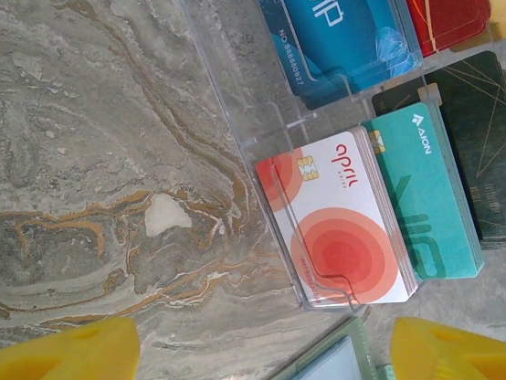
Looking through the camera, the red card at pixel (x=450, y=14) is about 14.3 cm away.
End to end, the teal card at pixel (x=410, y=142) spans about 8.1 cm.
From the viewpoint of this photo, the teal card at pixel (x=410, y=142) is 15.4 cm away.
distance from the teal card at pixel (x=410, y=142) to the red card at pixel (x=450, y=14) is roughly 5.3 cm
